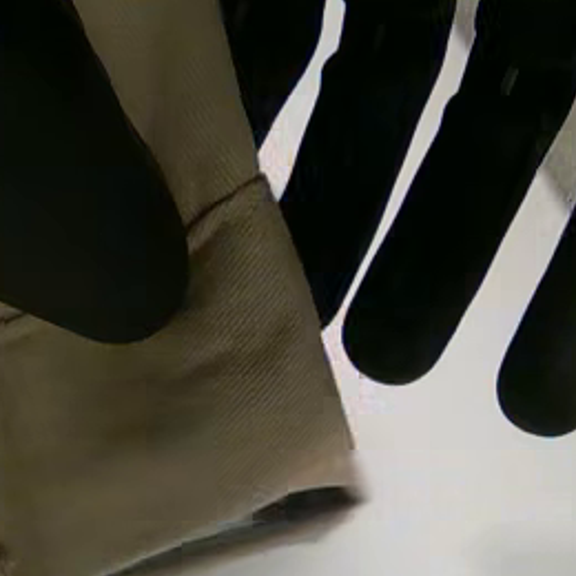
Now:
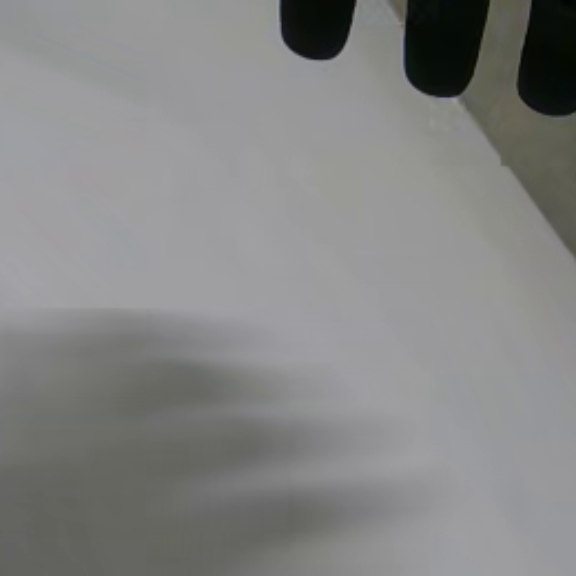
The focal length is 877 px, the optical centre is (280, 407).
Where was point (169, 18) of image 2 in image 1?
out of view
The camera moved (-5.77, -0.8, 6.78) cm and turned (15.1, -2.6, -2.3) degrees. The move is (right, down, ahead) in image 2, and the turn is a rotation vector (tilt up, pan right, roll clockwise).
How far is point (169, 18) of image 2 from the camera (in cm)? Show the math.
In image 1: out of view, so can't triangulate
Estimated depth: about 39.4 cm
